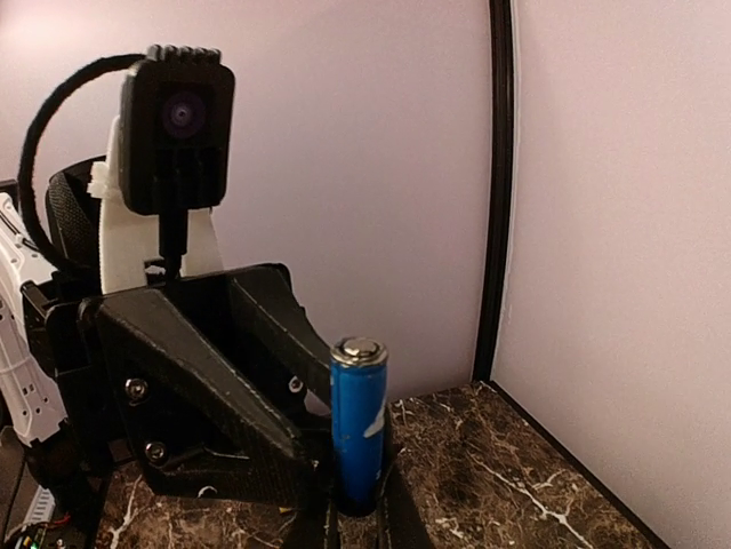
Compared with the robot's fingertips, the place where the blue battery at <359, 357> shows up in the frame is higher.
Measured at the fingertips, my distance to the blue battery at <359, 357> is 4.6 cm.
